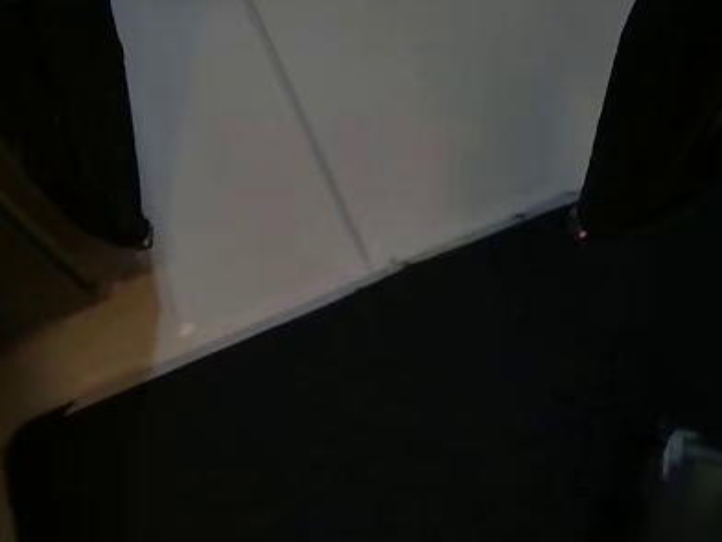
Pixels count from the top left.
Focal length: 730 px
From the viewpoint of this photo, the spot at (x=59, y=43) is 2.8 inches away.
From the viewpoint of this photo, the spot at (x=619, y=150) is 3.8 inches away.
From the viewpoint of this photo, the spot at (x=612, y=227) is 4.2 inches away.
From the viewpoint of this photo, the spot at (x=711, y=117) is 3.3 inches away.
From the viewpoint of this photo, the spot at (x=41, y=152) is 3.1 inches away.
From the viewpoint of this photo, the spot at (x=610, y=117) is 4.0 inches away.
